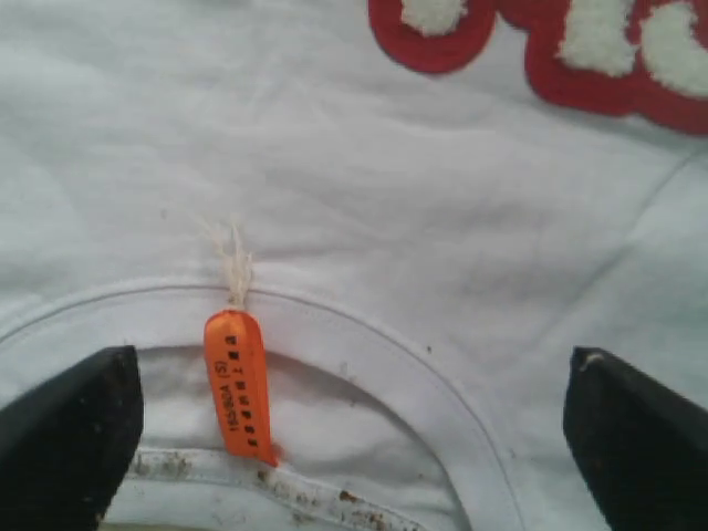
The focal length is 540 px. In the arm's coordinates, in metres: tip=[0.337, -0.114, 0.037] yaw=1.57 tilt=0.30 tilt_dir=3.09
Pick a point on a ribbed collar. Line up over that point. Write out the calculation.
Ribbed collar: pixel (354, 337)
Spot straight below the gripper: (354, 334)
Gap right in the image ~ 0.000 m
Gap up in the image ~ -0.001 m
Image right, in the arm's axes = (cos(yaw), sin(yaw)) = (cos(1.57), sin(1.57)) = (0.001, 1.000)
Image up, in the arm's axes = (-sin(yaw), cos(yaw)) = (-1.000, 0.001)
Move = gap right * image right + gap up * image up = 0.000 * (0.001, 1.000) + (-0.001) * (-1.000, 0.001) = (0.001, 0.000) m
Target = tip + move = (0.337, -0.114) + (0.001, 0.000) = (0.338, -0.114) m
Length of the move = sqrt(0.001**2 + 0.000**2) = 0.001 m
Lined up to begin with (within 0.02 m)? 0.001 < 0.02, so yes
